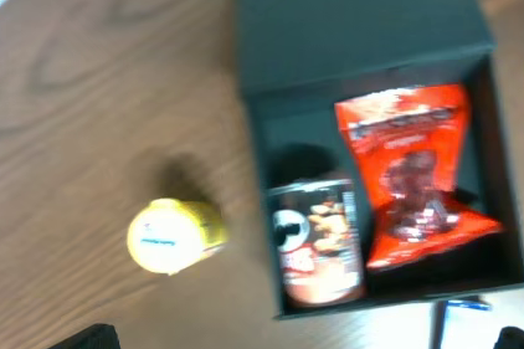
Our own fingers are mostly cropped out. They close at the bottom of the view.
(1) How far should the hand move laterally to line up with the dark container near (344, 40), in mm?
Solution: 33 to the right
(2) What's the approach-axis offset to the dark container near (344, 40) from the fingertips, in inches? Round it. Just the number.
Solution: 11
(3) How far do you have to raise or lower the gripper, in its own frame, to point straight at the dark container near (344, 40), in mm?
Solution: 48 up
